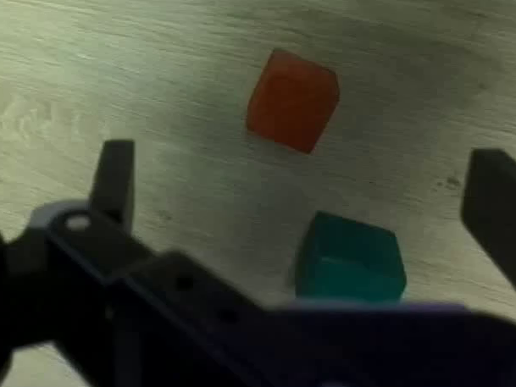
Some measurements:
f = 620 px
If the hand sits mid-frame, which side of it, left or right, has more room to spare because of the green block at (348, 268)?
Left.
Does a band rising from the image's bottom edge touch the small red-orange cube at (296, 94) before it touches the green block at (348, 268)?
No.
